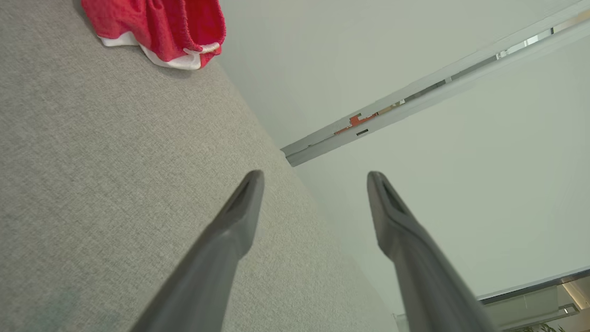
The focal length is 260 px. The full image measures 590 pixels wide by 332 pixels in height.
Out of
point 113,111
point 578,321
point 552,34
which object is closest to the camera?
point 113,111

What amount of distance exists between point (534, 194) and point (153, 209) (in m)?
1.129

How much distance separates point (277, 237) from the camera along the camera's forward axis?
1.078 ft

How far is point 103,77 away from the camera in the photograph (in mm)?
211

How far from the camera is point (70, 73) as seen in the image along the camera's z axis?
18.9 cm

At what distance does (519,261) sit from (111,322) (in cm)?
136.1

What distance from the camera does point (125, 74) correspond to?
0.231 meters

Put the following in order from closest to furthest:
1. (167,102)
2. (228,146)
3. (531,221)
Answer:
1. (167,102)
2. (228,146)
3. (531,221)

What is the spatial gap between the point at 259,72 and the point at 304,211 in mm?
415

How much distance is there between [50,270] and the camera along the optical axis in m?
0.139

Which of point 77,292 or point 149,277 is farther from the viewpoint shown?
point 149,277

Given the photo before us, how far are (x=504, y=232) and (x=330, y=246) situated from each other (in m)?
0.859

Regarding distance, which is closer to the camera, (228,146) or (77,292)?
(77,292)

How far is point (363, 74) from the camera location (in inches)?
25.86

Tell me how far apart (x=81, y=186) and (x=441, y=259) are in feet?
0.666

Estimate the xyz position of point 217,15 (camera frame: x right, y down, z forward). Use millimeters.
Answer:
(-81, -158, 269)

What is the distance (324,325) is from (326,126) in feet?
1.710

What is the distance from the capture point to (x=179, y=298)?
59 mm

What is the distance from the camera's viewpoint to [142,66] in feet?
0.830

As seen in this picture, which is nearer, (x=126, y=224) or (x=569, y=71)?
(x=126, y=224)

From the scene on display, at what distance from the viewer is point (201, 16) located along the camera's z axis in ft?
0.874

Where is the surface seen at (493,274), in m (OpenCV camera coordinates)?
(0.842, 0.460, 1.028)

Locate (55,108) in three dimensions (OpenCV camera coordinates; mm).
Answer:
(-159, -38, 171)
